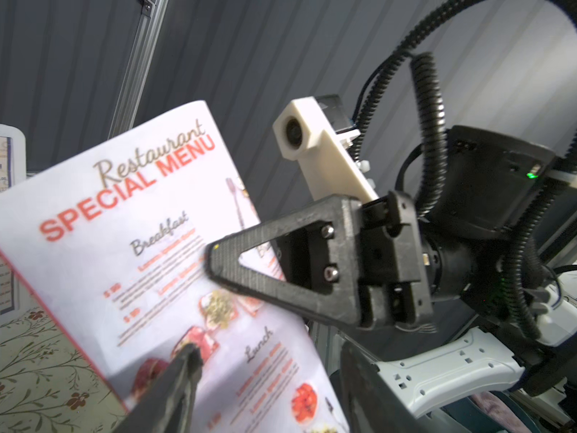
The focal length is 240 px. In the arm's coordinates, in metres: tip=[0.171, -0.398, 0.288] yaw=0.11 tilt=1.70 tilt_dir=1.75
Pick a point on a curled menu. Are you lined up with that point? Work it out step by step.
Curled menu: at (102, 232)
Where the gripper would land if it went straight down: (228, 414)
Error right in the image ≈ -0.076 m
Error up in the image ≈ 0.010 m
Image right, in the arm's axes = (cos(yaw), sin(yaw)) = (cos(0.11), sin(0.11)) = (0.994, 0.110)
Image up, in the arm's axes = (-sin(yaw), cos(yaw)) = (-0.110, 0.994)
Move = error right × image right + error up × image up = -0.076 × (0.994, 0.110) + 0.010 × (-0.110, 0.994) = (-0.077, 0.002) m
Goal = tip + move = (0.171, -0.398) + (-0.077, 0.002) = (0.094, -0.396) m
Length of the move = √((-0.077)² + 0.002²) = 0.077 m
Lined up (within 0.02 m)? 0.077 ≥ 0.02, so no
